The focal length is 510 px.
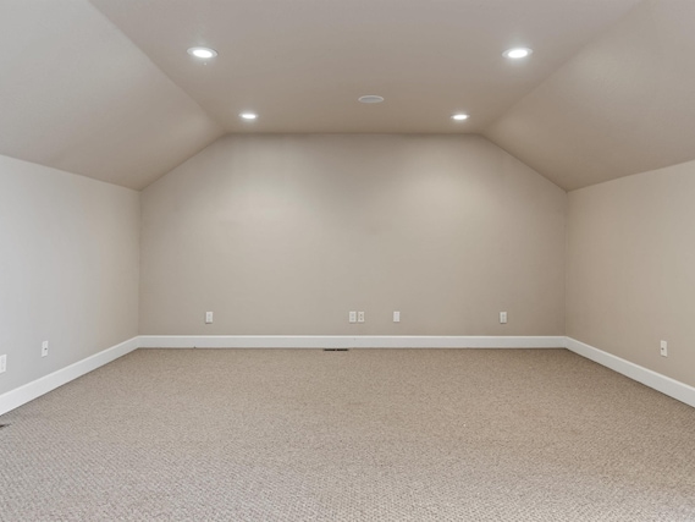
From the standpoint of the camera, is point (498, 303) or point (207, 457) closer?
point (207, 457)

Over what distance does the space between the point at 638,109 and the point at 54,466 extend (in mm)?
4236

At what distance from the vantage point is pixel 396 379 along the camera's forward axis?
448 cm

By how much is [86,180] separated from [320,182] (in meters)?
2.40

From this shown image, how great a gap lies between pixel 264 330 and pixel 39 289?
2.44 meters

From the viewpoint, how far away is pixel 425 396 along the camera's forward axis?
398 centimetres

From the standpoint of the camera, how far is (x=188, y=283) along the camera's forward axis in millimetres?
5874

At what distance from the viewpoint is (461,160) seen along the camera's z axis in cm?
588

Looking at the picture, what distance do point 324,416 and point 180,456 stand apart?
1.02 meters

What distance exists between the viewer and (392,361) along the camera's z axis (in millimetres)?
5199

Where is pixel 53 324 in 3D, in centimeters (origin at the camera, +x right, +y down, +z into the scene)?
(-239, 52, 420)

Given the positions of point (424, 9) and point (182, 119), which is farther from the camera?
point (182, 119)

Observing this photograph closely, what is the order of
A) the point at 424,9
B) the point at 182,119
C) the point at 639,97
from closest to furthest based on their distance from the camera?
the point at 424,9
the point at 639,97
the point at 182,119

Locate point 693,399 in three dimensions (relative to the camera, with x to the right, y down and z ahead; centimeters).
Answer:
(254, 101, 365)

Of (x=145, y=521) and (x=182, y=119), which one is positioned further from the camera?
(x=182, y=119)

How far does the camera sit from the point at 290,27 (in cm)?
305

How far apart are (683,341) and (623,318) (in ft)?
2.75

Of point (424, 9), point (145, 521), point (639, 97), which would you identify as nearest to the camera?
point (145, 521)

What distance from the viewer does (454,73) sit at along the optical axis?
3.83 metres

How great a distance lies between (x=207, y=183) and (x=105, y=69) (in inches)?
102

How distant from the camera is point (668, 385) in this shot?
3940mm

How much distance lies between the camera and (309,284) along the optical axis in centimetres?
589

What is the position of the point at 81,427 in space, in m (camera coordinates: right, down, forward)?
(-1.71, 1.07, 3.32)
